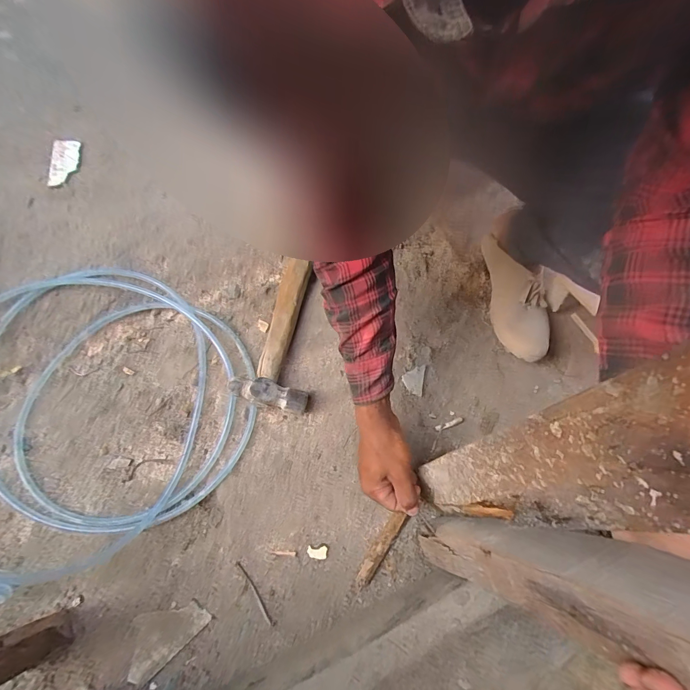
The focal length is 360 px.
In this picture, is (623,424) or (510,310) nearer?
(623,424)

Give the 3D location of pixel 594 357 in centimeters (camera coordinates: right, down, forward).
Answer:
(41.8, 2.2, 60.3)

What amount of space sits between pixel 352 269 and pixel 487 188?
1.679ft

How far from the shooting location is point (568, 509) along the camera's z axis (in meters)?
0.208

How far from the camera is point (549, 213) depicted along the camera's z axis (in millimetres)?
510

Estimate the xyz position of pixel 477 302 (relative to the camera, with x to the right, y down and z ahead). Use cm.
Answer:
(23.1, -7.4, 63.0)

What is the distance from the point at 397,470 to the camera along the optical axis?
0.415 m

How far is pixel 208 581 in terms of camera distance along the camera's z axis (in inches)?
18.15

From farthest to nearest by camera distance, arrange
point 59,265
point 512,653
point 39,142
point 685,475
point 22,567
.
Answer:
point 39,142 > point 59,265 > point 22,567 > point 512,653 > point 685,475

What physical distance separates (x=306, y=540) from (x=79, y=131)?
31.36 inches

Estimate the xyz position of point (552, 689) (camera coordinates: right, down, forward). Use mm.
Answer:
(166, 276, 289)

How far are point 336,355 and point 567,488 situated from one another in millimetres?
384

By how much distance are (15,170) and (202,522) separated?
2.251 feet

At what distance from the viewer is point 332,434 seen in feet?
1.702

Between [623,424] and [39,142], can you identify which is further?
[39,142]

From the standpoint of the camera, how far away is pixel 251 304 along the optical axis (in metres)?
0.606

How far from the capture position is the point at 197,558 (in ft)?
1.553

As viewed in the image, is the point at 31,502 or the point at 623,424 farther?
the point at 31,502

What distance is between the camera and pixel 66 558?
1.481ft

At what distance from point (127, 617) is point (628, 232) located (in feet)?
2.196

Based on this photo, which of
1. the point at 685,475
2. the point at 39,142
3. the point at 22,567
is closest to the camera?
the point at 685,475

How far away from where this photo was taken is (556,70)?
0.699 feet

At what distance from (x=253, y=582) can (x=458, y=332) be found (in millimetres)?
464
